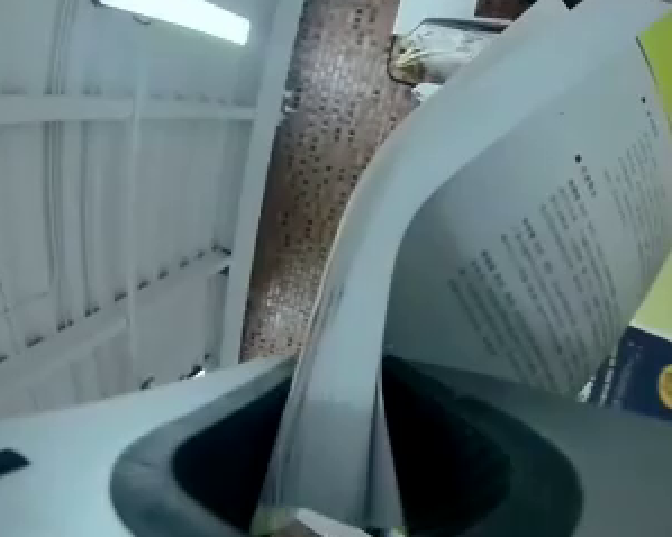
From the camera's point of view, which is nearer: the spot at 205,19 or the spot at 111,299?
The spot at 205,19.

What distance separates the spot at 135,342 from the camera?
2.46 m.

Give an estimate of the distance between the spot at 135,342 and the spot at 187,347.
1.28 m.

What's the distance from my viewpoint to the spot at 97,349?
2.30 m.

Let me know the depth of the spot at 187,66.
2.09 m.

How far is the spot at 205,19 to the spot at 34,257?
1.72 m.

